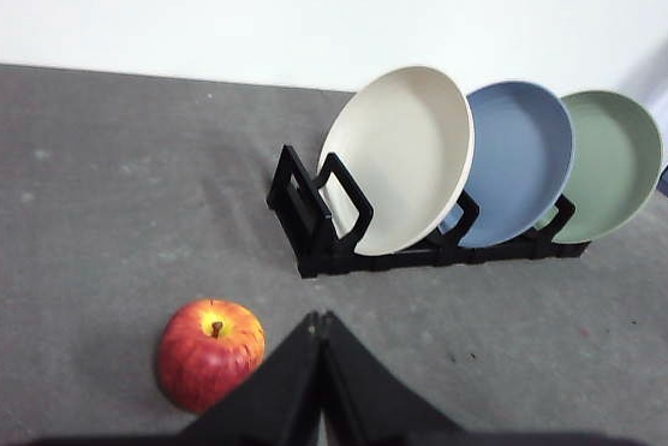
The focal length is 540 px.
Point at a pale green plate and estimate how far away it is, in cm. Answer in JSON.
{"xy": [619, 149], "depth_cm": 67.4}
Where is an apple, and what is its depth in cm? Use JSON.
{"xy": [213, 342], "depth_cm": 36.0}
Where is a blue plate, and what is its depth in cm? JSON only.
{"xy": [523, 129], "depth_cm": 61.6}
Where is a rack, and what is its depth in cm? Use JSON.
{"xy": [296, 201], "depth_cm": 55.4}
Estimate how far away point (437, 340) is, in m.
0.513
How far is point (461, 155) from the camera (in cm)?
50.3
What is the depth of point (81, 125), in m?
0.611
